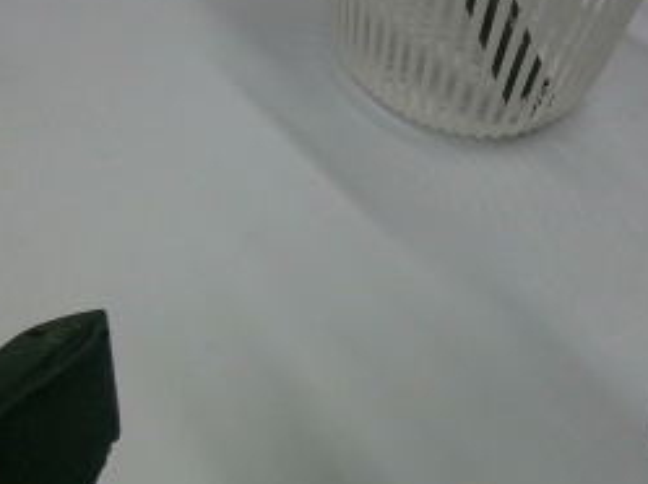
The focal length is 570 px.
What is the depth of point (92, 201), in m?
0.231
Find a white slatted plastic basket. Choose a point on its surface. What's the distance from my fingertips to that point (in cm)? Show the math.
Where the fingertips would meet: at (384, 326), depth: about 11.2 cm
White slatted plastic basket: at (477, 53), depth: about 20.5 cm
Ahead = object depth - fingertip depth = 20.5 - 11.2 = 9.3 cm
Right of the fingertips: about 4.1 cm
Down from the fingertips: about -9.4 cm
Total distance = sqrt(ahead^2 + right^2 + down^2) = sqrt(9.3^2 + 4.1^2 + (-9.4)^2) = 13.8 cm
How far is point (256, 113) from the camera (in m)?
0.254
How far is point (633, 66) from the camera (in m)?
0.268
